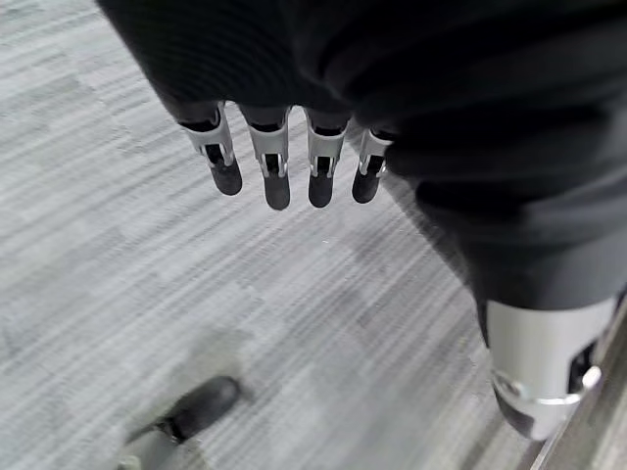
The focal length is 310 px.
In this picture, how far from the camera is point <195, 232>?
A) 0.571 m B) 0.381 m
A) 0.571 m
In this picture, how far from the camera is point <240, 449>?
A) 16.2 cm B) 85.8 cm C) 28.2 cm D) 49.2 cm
D) 49.2 cm
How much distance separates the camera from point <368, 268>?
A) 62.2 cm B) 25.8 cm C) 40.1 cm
A) 62.2 cm
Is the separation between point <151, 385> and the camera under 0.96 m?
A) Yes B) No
A) Yes
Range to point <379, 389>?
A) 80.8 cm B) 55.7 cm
B) 55.7 cm
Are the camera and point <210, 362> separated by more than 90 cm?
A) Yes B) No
B) No
